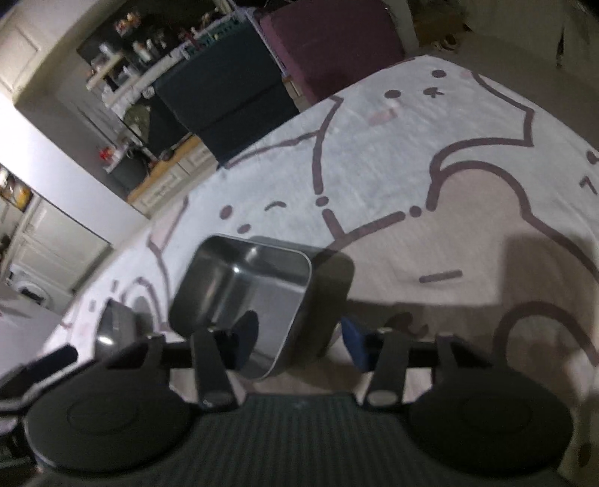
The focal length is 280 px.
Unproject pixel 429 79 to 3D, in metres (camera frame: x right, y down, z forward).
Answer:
(0.183, -0.248, 0.306)

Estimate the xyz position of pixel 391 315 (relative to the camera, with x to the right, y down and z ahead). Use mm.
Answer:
(70, 47, 205)

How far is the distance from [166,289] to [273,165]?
0.703 ft

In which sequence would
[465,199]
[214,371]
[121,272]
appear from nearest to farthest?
1. [214,371]
2. [465,199]
3. [121,272]

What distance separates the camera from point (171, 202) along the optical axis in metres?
1.932

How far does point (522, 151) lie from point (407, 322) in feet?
0.710

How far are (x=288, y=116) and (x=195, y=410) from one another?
1.066 meters

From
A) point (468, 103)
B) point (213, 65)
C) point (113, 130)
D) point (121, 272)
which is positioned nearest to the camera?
point (468, 103)

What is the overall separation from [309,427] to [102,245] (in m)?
2.629

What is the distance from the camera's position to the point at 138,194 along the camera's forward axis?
1.823 meters

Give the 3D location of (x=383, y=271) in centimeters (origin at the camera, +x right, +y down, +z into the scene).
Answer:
(6.9, 1.3, 22.4)

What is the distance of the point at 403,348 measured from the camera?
0.260ft

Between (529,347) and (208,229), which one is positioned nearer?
(529,347)

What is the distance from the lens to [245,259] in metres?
0.249

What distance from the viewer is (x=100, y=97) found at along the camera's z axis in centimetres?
146.8

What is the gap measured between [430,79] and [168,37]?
177.5 cm

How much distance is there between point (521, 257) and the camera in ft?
0.565

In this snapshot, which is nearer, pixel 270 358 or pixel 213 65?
pixel 270 358

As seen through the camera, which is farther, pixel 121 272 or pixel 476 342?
pixel 121 272

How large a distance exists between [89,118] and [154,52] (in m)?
0.845

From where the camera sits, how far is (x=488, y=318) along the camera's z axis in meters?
0.168

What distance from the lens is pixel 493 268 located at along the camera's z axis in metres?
0.182

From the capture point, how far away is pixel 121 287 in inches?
15.35
